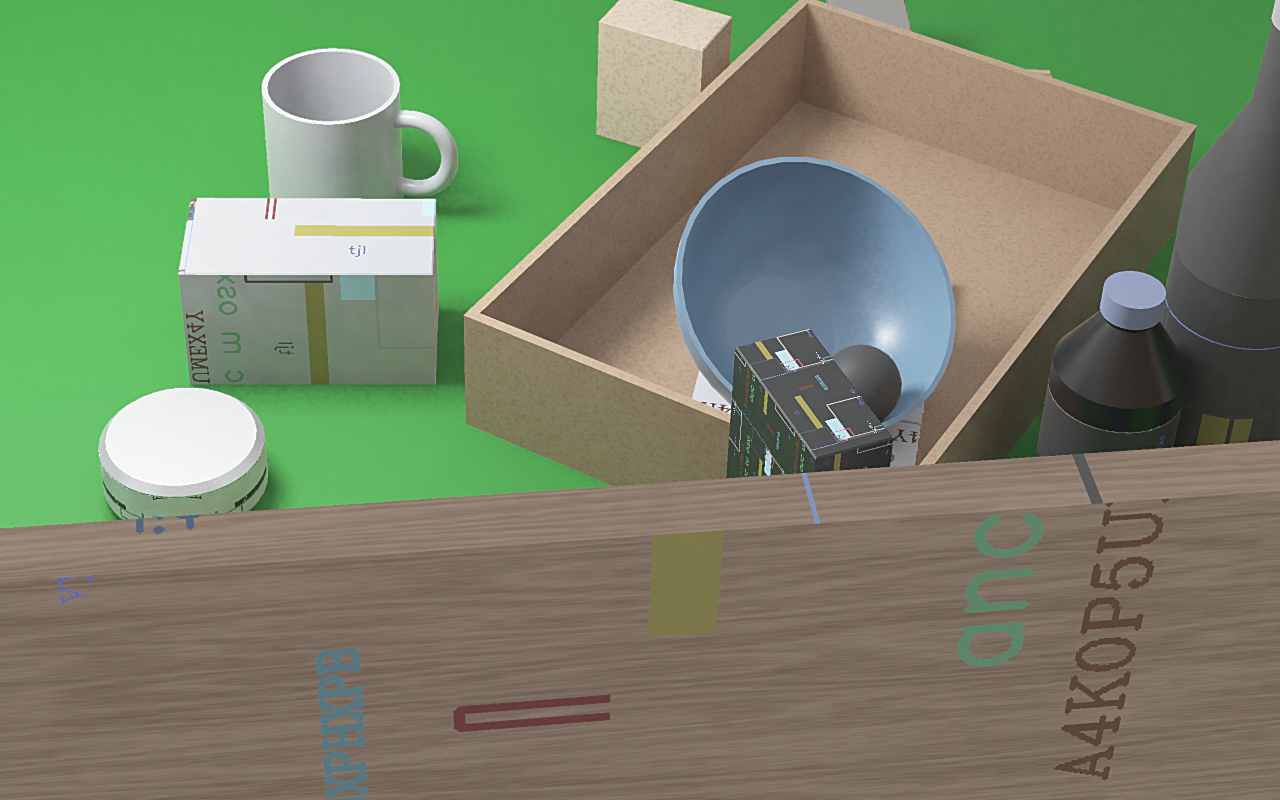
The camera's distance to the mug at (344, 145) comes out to 1.5 metres.
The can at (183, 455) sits 1.3 metres from the camera.
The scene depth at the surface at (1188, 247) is 1.3 metres.
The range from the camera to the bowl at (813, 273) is 1.4 metres.
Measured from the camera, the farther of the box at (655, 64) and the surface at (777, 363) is the box at (655, 64).
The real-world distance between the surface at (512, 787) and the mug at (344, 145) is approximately 0.8 metres.
